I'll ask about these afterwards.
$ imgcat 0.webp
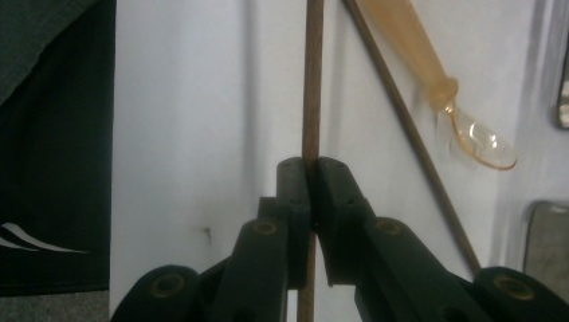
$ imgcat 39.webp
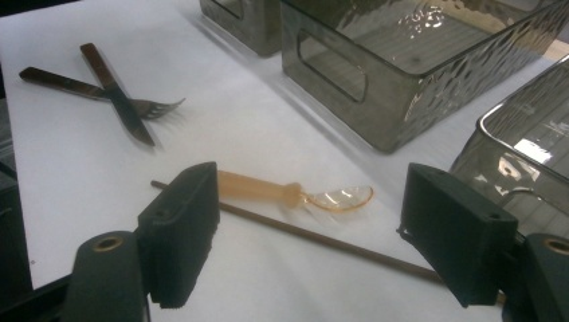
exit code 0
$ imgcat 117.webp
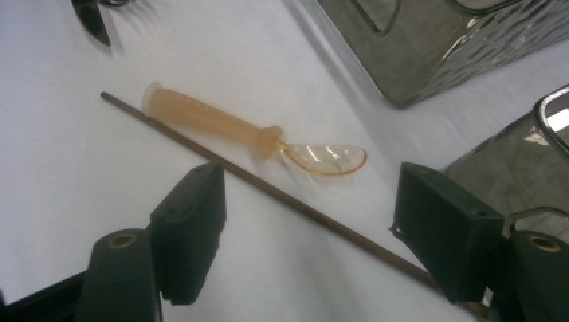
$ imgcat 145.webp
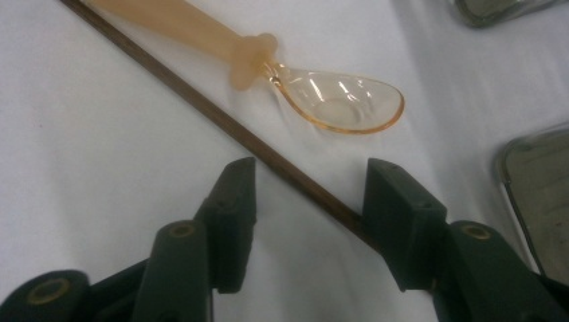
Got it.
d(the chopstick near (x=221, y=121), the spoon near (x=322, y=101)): 40 millimeters.
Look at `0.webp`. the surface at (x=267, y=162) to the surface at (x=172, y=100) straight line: 56 millimeters.
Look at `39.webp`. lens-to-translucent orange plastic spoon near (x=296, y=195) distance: 204 millimeters.
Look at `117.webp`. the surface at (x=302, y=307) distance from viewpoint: 144 millimeters.
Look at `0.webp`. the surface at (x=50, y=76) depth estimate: 180 millimeters.
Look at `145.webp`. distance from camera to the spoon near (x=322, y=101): 113 millimeters.
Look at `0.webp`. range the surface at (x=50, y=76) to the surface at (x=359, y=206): 206 millimeters.
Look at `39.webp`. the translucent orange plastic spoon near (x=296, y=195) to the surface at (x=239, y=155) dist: 65 millimeters.
